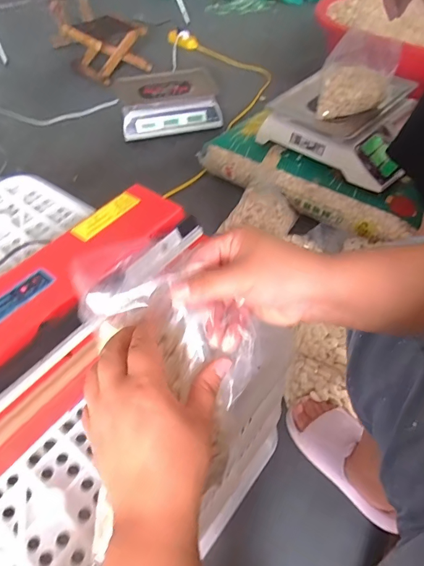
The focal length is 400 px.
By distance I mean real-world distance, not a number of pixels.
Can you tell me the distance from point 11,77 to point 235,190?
1711 millimetres

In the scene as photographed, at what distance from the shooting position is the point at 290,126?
38.66 inches

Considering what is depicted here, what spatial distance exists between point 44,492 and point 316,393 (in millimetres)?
488

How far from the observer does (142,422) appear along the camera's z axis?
24.0 centimetres

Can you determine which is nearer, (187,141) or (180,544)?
(180,544)

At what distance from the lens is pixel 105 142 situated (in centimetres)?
143.3

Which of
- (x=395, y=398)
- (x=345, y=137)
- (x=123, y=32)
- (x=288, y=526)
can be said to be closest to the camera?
(x=395, y=398)

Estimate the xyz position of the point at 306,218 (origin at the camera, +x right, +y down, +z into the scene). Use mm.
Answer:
(262, -177, 1096)

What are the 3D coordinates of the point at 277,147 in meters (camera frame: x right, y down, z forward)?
(0.173, -0.358, 1.050)

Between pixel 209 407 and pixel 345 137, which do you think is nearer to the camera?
pixel 209 407

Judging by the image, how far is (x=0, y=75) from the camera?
2.119 meters

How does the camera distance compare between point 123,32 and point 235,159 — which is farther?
point 123,32

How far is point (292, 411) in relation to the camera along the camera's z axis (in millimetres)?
722

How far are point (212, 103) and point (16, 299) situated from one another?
120.9 cm

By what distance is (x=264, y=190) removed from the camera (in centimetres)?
107.4

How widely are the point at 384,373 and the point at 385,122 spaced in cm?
82.2

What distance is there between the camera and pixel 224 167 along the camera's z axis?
1.157m

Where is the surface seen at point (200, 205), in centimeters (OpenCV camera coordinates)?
(-3.2, -21.3, 109.2)

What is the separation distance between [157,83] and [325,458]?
1.382 metres

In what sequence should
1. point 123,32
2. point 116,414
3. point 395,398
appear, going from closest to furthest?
point 116,414
point 395,398
point 123,32

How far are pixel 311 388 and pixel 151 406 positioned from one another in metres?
0.549

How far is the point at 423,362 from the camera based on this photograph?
356 millimetres

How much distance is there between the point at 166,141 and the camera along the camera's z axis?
138.4 cm
